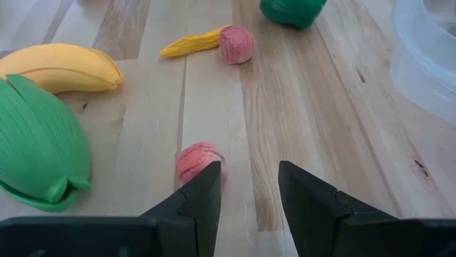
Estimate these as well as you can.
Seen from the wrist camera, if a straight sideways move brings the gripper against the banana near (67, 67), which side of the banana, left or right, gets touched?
Right
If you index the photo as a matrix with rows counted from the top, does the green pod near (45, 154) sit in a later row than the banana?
Yes
